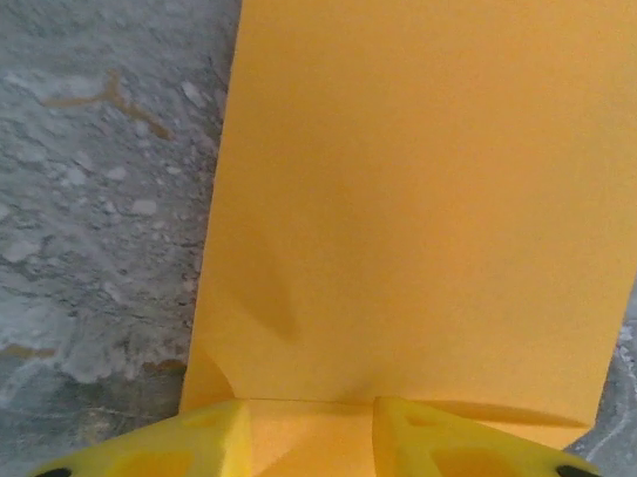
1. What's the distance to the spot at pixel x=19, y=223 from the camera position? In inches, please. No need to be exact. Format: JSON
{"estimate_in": 3}
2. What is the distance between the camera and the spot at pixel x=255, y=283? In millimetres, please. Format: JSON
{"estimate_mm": 91}
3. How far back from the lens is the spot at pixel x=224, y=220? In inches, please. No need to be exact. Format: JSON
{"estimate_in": 3}
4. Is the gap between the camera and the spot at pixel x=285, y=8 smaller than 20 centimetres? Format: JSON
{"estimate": true}
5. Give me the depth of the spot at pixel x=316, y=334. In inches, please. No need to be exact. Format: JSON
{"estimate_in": 4}
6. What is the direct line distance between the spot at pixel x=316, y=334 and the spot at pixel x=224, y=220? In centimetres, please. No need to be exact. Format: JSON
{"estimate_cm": 3}
